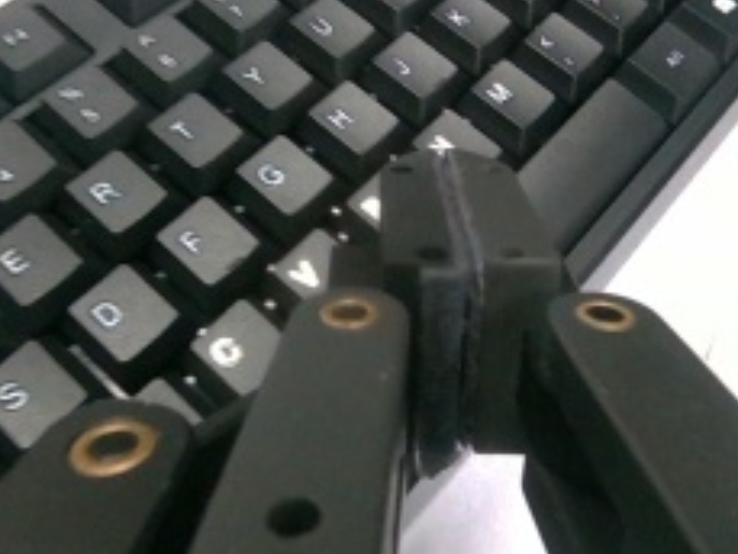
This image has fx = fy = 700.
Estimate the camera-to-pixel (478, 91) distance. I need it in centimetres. 14.2 cm.
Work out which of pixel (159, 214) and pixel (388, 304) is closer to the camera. Pixel (388, 304).
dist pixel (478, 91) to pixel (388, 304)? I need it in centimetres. 7.7 cm.
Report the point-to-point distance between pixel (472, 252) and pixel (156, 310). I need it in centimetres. 5.9 cm.
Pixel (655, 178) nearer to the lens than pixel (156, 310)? No.
